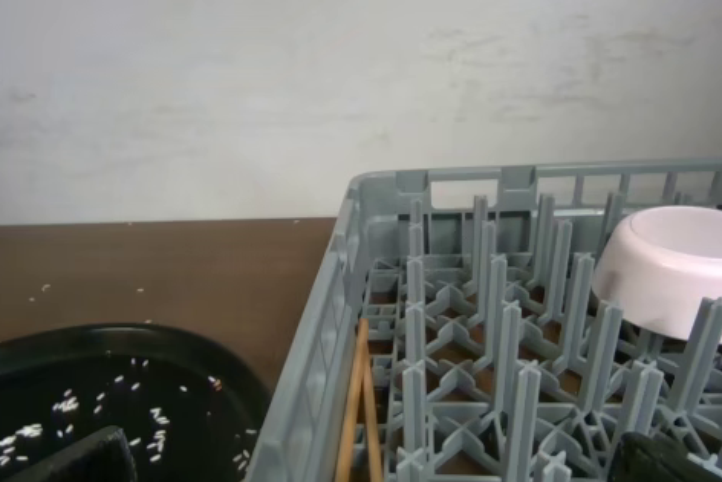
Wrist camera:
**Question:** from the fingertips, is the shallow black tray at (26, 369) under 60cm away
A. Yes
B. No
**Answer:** A

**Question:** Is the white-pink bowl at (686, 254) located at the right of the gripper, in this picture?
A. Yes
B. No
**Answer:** A

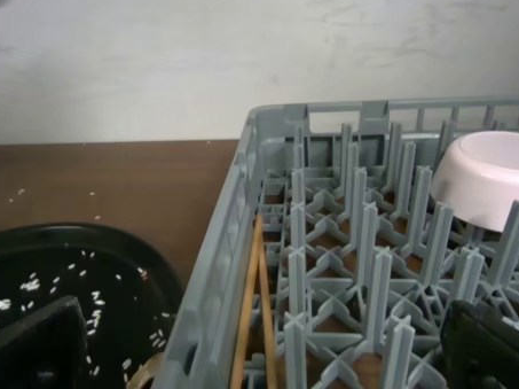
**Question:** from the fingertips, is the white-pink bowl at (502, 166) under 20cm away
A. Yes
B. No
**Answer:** B

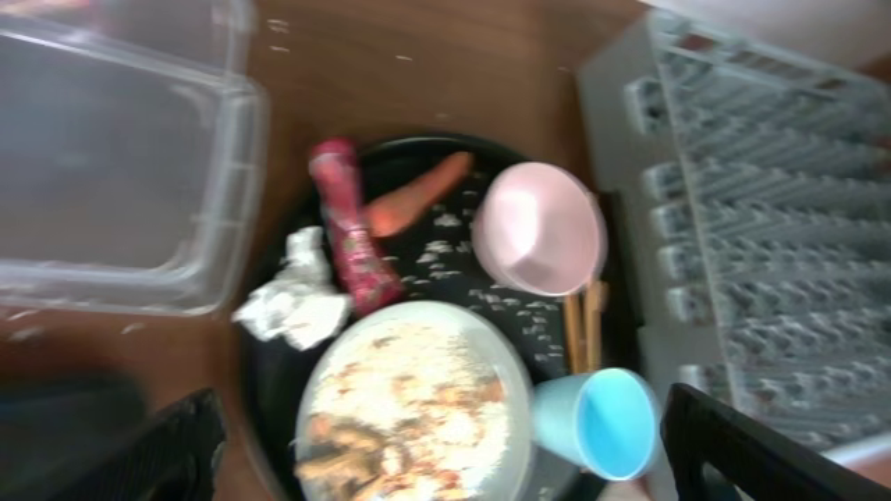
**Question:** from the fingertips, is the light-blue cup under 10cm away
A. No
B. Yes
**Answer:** A

